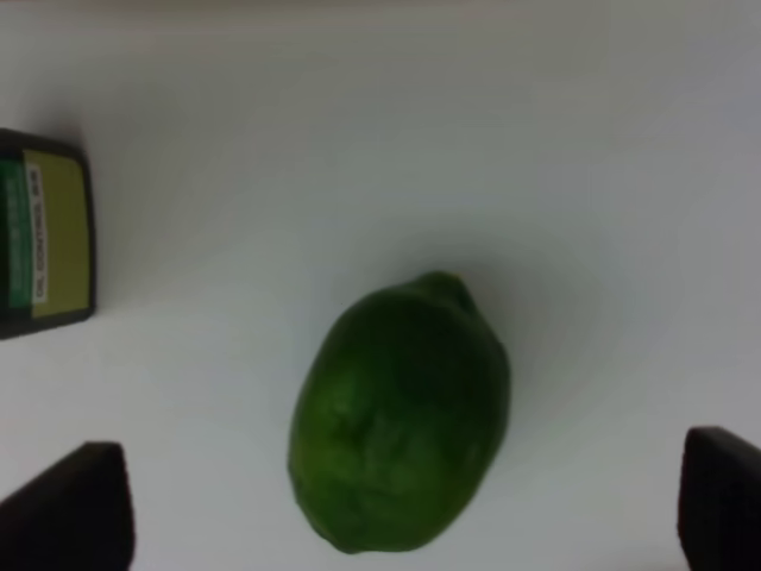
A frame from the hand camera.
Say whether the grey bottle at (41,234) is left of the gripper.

yes

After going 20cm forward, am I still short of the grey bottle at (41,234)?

no

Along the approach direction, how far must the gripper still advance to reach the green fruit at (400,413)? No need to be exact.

Around 7cm forward.

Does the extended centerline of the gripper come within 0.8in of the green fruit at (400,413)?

no

